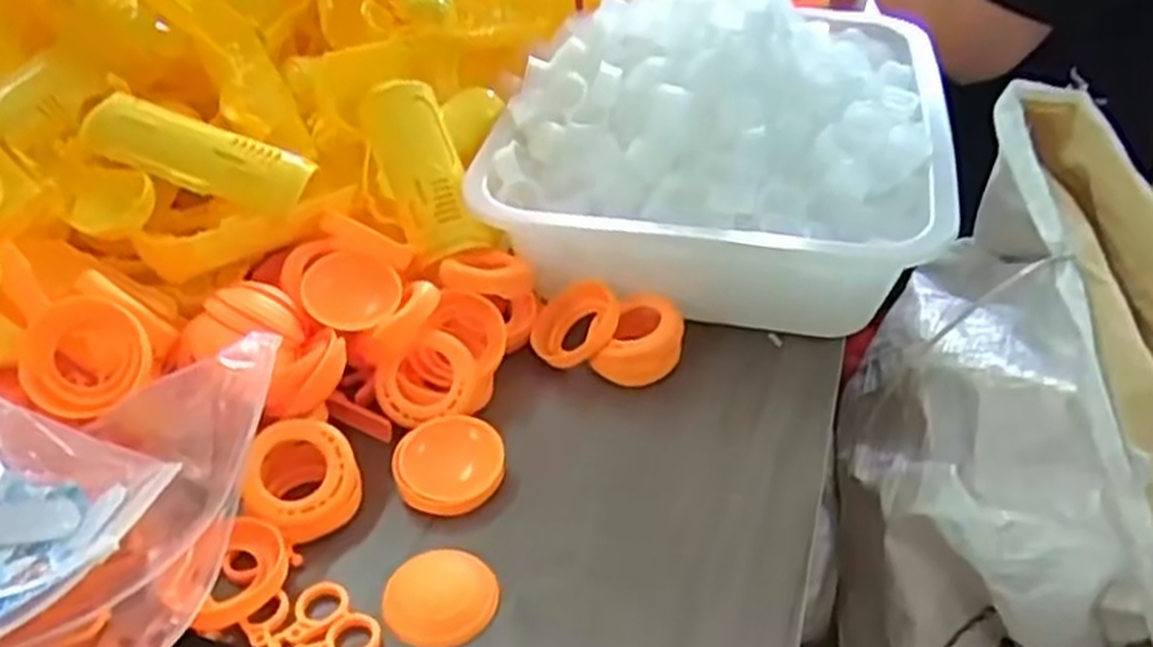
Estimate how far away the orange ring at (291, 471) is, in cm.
49.4
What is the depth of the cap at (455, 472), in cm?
50.9
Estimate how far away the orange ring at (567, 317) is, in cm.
58.9
